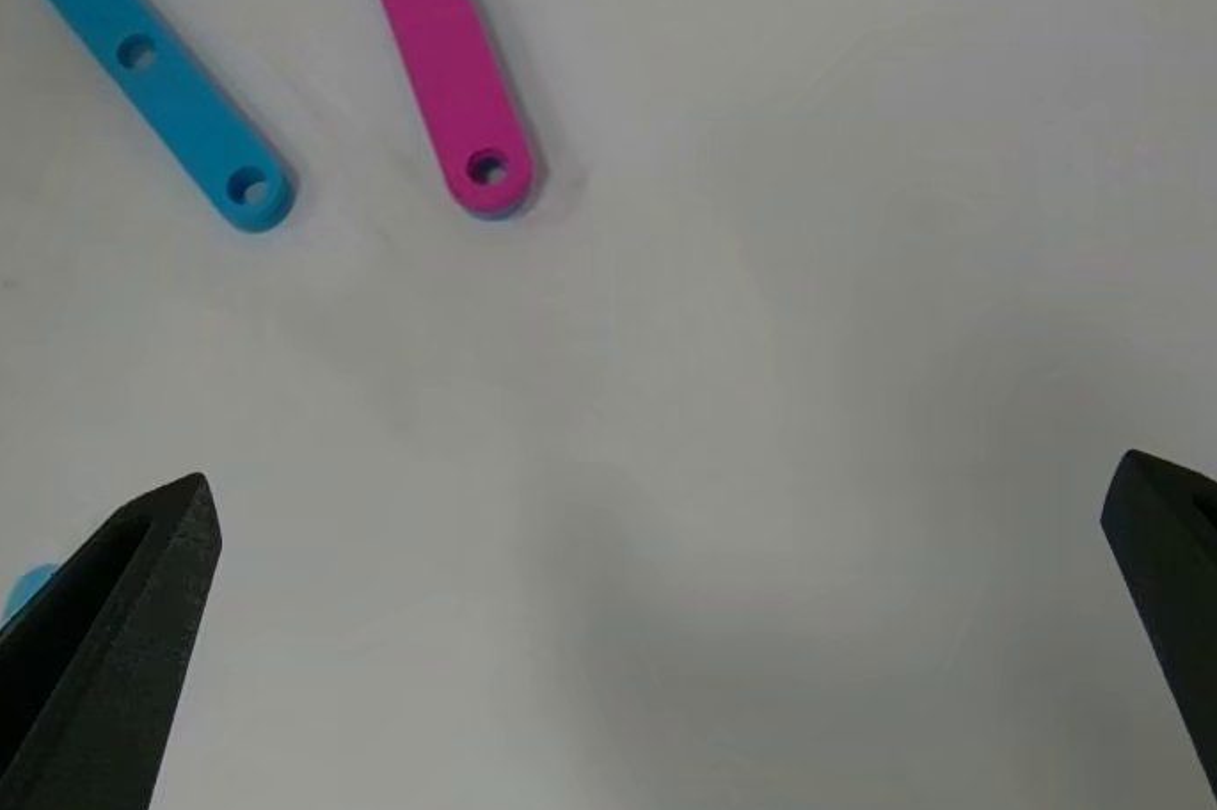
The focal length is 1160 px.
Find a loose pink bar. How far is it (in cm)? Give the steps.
Location: (445, 55)
Edge pixels: (403, 64), (490, 31)
Size in the image = sqrt((490 - 403)^2 + (64 - 31)^2) = 93 px
Physical size: about 2.1 cm
Distance = focal length * physical size / size in the image = 1160 * 2.1 / 93 = 26.2 cm
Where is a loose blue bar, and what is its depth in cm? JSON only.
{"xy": [150, 61], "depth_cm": 28.3}
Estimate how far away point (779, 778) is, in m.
0.231
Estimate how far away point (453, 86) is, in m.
0.262
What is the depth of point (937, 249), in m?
0.253
